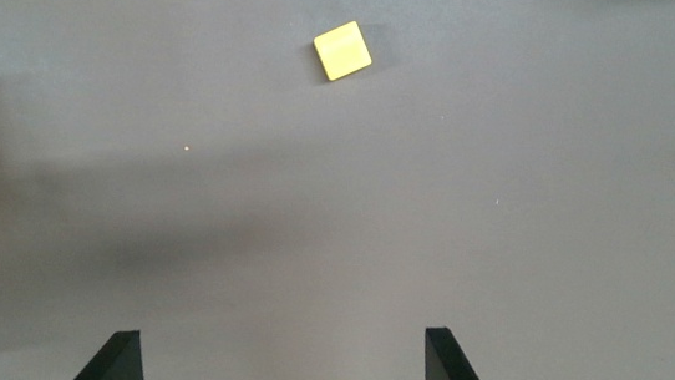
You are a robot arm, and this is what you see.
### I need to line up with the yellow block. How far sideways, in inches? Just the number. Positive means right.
+1.7

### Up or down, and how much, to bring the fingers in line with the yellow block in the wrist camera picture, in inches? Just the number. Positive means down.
-5.6

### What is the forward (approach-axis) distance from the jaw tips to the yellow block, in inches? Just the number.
15.2

